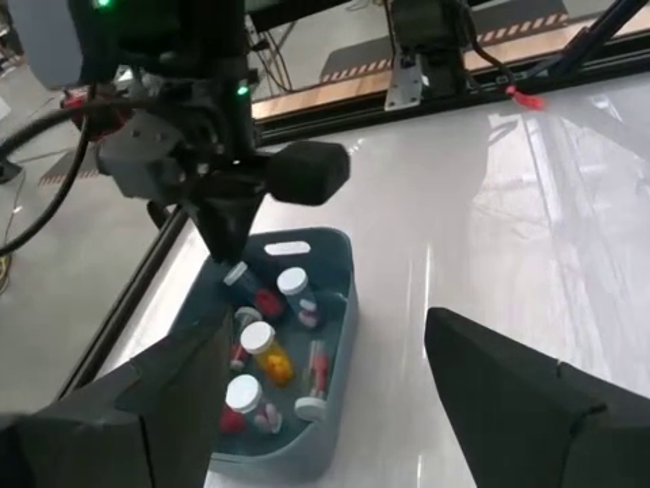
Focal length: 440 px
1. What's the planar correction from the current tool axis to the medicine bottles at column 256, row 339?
Centering the claw on the medicine bottles at column 256, row 339 means moving it 0.038 m left and 0.130 m down.
